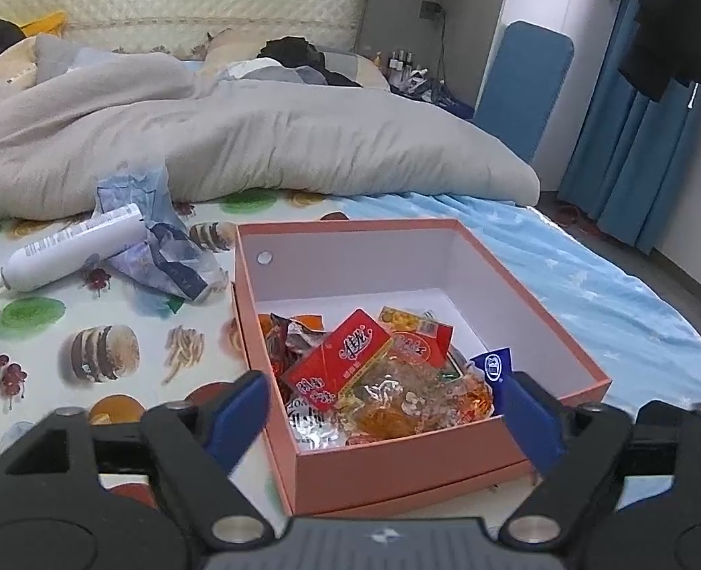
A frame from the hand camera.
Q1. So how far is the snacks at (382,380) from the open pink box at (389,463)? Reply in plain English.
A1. The actual distance between the snacks at (382,380) and the open pink box at (389,463) is close to 11.5 centimetres.

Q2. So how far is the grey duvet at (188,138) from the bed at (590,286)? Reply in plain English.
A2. The actual distance between the grey duvet at (188,138) and the bed at (590,286) is close to 74.0 centimetres.

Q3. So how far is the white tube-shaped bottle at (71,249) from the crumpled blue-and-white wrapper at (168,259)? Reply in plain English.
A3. The actual distance between the white tube-shaped bottle at (71,249) and the crumpled blue-and-white wrapper at (168,259) is close to 13.9 centimetres.

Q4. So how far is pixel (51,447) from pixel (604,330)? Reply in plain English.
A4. The actual distance between pixel (51,447) and pixel (604,330) is close to 77.5 centimetres.

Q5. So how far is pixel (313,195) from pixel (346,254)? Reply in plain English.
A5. The actual distance between pixel (313,195) and pixel (346,254) is close to 31.6 centimetres.

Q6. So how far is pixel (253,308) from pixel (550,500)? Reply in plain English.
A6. The actual distance between pixel (253,308) and pixel (550,500) is close to 41.3 centimetres.

